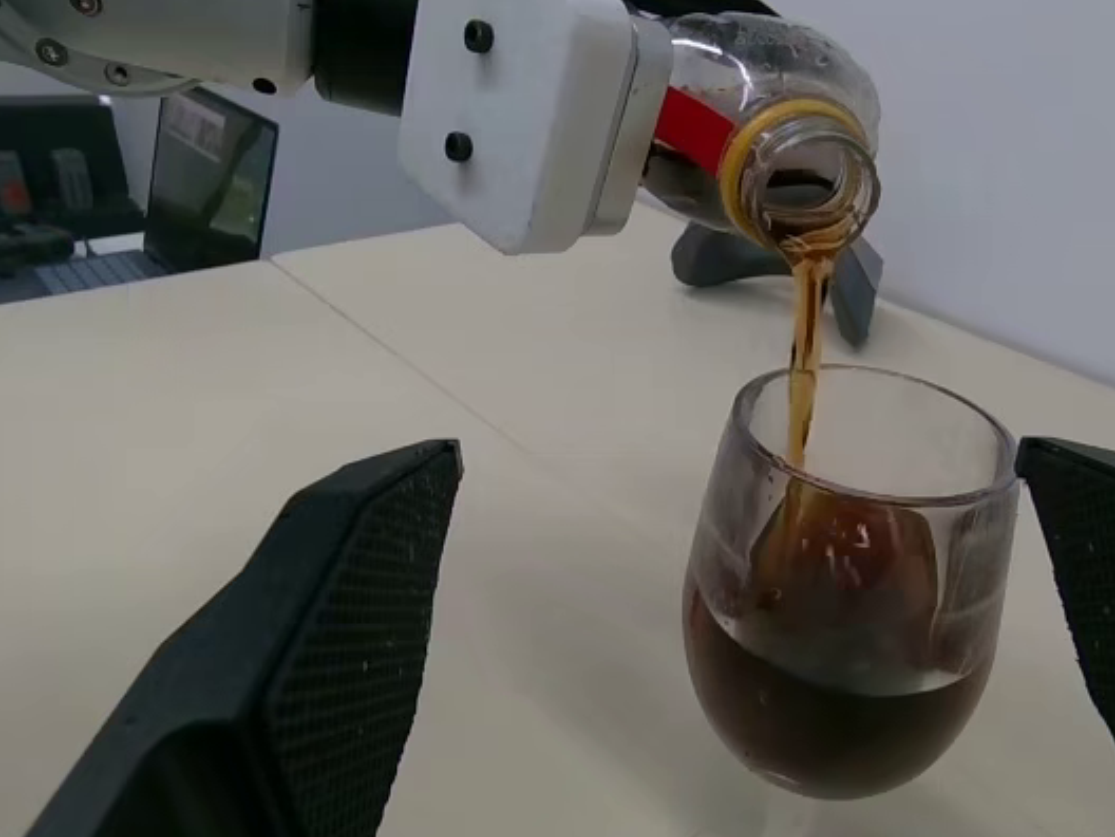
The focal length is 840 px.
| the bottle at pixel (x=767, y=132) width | 0.041 m |
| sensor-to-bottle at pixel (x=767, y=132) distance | 0.155 m |
